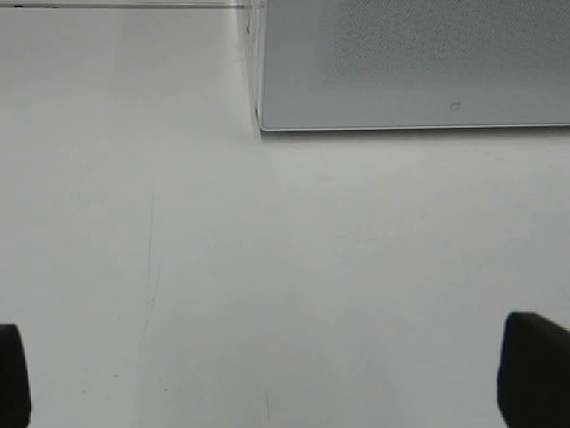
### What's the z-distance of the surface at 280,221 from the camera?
~50.0 cm.

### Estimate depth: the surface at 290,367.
~41.8 cm.

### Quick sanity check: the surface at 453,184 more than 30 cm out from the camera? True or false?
True.

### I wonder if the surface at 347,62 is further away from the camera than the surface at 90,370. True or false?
True.

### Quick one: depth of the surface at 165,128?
~56.6 cm.

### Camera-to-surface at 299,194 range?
~51.9 cm.

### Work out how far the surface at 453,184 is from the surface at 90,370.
~34.3 cm.

